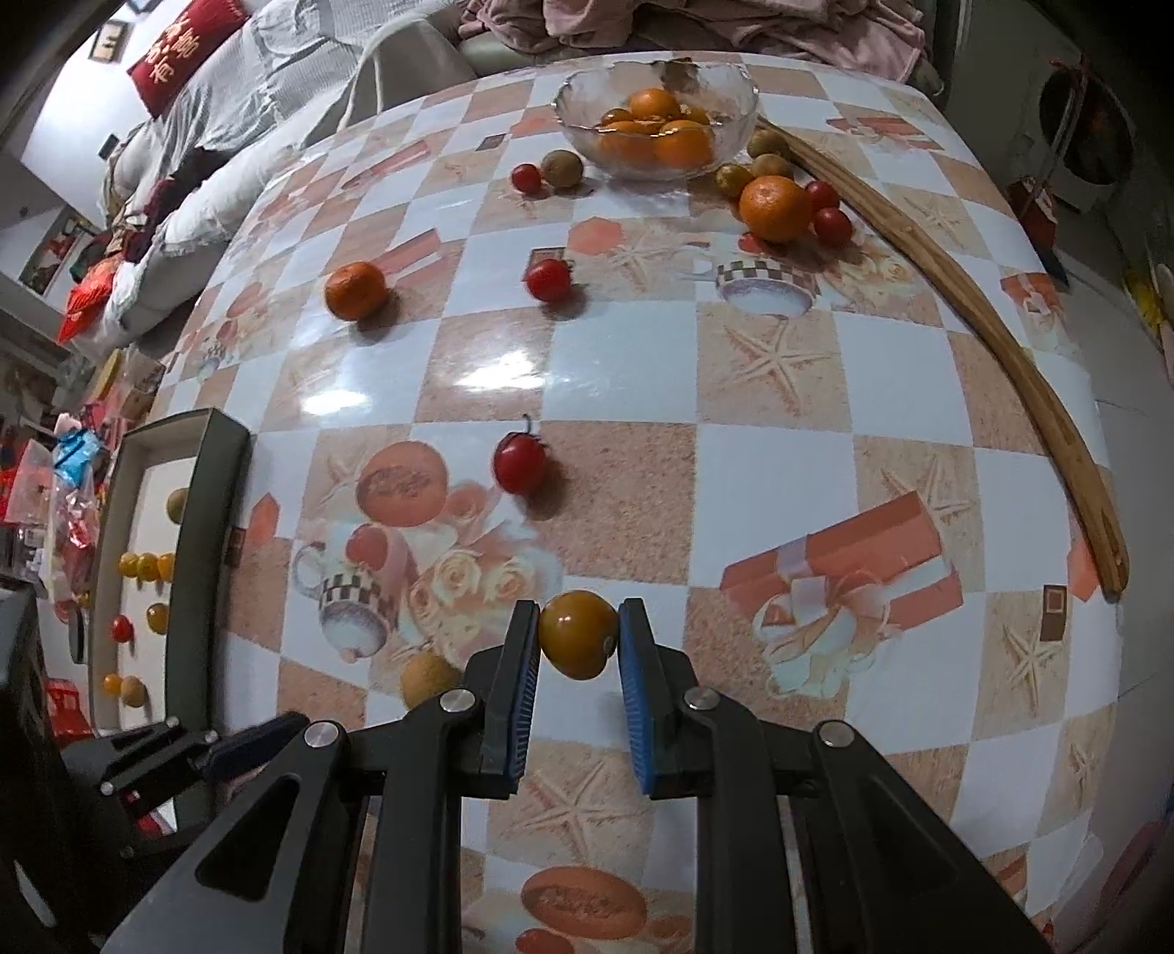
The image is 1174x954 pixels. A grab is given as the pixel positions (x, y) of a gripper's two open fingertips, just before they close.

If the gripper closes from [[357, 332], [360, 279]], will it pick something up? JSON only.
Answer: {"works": true}

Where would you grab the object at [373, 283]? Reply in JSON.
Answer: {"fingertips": [[330, 337], [400, 267]]}

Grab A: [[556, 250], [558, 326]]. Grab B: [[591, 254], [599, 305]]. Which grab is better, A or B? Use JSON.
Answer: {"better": "A", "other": "misses"}

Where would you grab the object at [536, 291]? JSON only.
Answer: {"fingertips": [[517, 263], [593, 316]]}

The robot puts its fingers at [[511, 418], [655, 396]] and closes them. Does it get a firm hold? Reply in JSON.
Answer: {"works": false, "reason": "misses"}

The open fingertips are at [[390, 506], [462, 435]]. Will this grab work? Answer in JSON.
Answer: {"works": false, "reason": "misses"}

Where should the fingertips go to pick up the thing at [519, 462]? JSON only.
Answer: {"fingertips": [[486, 510], [566, 429]]}

